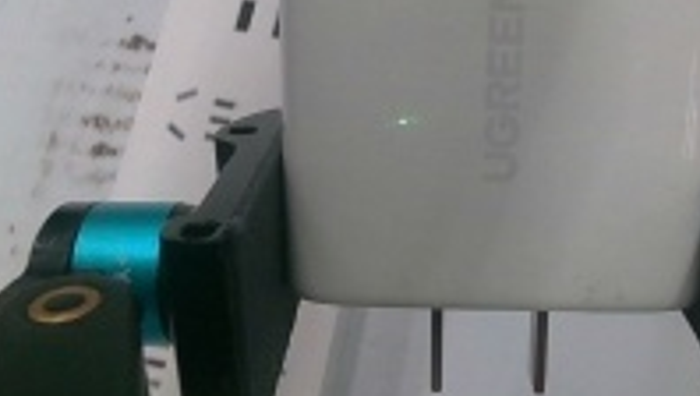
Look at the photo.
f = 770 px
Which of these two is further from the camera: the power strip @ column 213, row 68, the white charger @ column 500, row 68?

The power strip

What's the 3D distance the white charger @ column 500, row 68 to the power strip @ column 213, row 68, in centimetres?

About 19.4 centimetres

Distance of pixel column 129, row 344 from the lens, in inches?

About 2.7 inches

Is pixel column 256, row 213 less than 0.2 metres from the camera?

Yes

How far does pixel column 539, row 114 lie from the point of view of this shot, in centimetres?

About 9.0 centimetres

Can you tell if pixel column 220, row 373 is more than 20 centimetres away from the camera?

No

